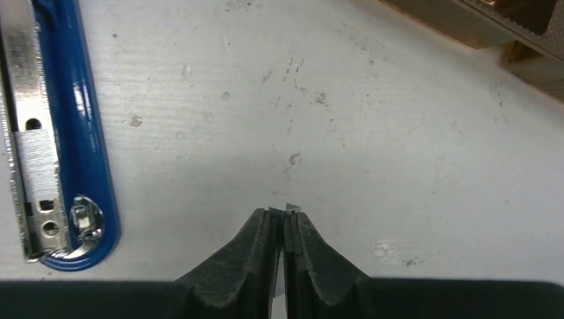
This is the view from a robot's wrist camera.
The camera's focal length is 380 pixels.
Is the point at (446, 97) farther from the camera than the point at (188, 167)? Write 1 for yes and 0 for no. 1
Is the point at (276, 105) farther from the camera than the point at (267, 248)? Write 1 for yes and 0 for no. 1
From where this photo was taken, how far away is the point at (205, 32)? 0.18m
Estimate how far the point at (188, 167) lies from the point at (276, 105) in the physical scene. 0.05m
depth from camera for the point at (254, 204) 0.19m
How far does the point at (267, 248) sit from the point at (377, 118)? 0.11m
